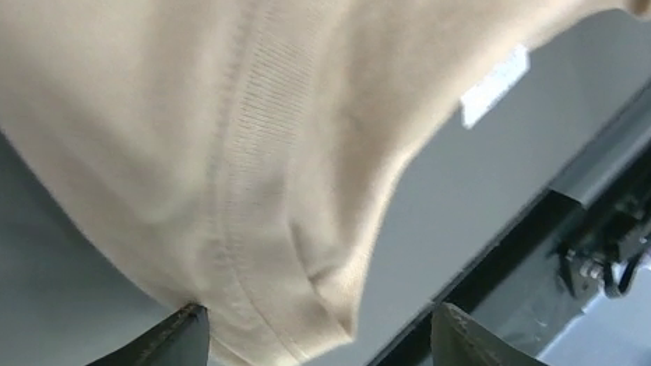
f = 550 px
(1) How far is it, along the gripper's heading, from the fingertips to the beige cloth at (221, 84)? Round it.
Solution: ~2 centimeters
